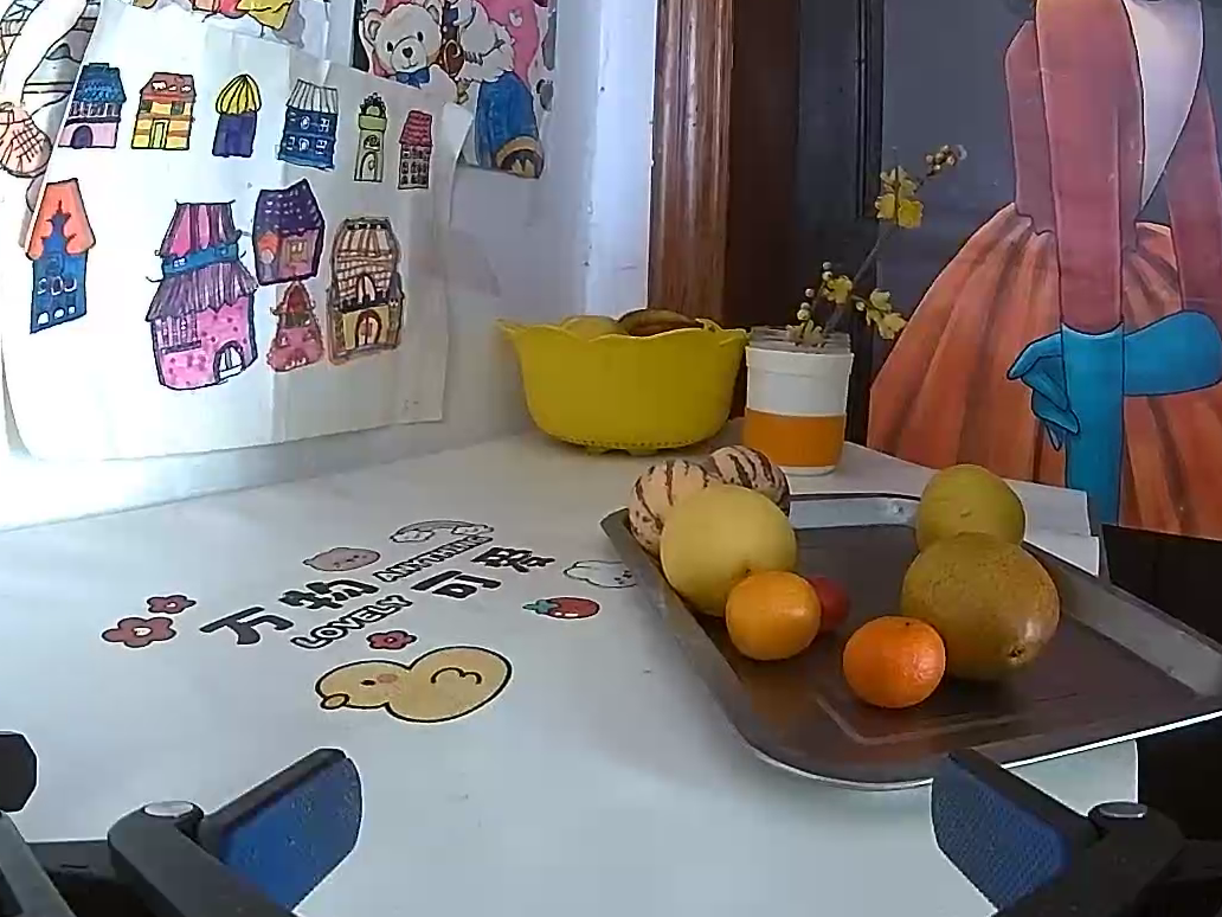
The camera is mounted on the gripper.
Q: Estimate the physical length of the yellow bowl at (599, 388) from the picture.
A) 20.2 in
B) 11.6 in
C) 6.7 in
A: C
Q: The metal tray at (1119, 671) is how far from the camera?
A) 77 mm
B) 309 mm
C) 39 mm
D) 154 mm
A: B
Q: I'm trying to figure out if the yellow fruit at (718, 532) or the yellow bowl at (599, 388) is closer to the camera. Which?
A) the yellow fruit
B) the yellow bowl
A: A
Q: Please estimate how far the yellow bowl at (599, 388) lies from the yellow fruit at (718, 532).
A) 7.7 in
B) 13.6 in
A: B
